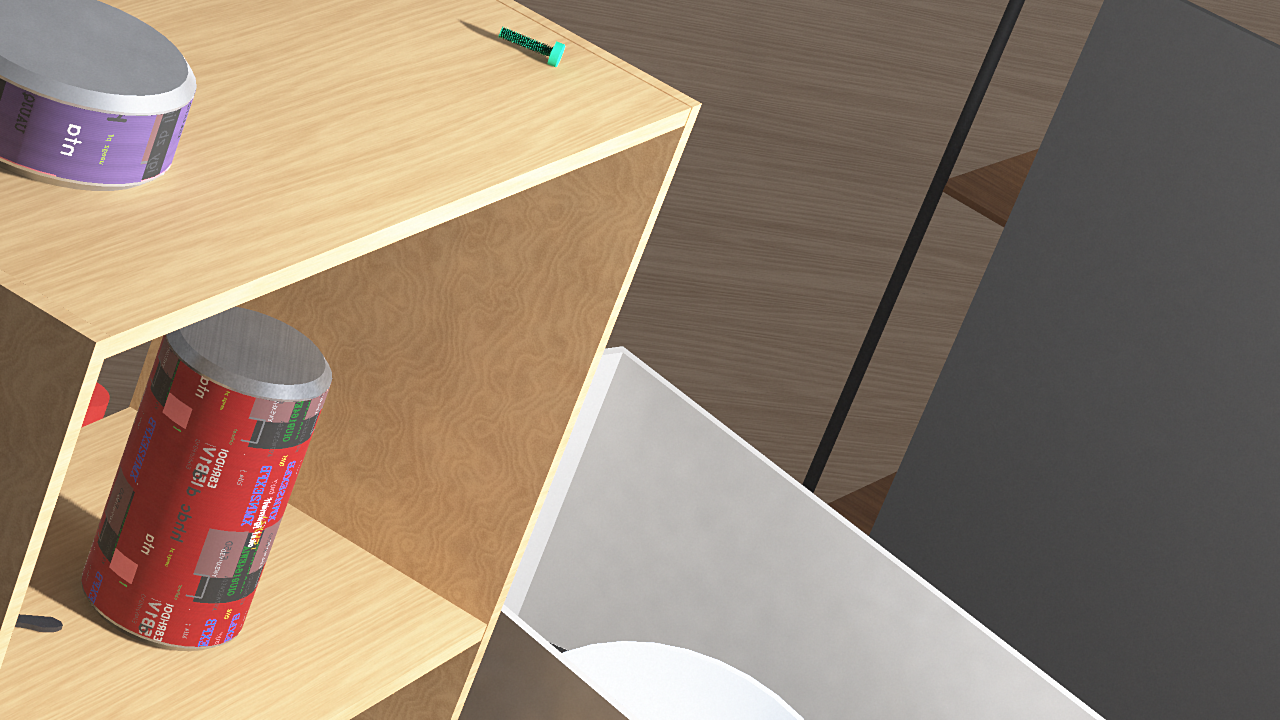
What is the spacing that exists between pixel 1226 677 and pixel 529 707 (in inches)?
16.59

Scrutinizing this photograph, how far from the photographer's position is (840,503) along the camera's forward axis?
3153 millimetres

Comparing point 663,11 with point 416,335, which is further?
point 663,11

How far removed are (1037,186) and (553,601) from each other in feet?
1.12

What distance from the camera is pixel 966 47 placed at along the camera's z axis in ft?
20.94

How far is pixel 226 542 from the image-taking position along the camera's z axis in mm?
1461

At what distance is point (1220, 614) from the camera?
6.252 feet

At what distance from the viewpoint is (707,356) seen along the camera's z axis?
491.3 cm

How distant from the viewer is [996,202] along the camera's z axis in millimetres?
2975

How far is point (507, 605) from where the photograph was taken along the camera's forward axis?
2006mm

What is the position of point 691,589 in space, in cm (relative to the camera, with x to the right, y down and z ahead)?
(2.6, 11.6, 193.7)

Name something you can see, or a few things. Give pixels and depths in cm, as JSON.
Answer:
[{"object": "bolt", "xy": [534, 45], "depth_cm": 147.3}]

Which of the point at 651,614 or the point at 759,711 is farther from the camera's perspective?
the point at 651,614

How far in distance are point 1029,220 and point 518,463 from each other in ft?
1.38

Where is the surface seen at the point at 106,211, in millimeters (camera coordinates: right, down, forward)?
(-170, -47, 1222)

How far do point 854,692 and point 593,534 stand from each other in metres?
0.18

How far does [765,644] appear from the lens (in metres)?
1.91
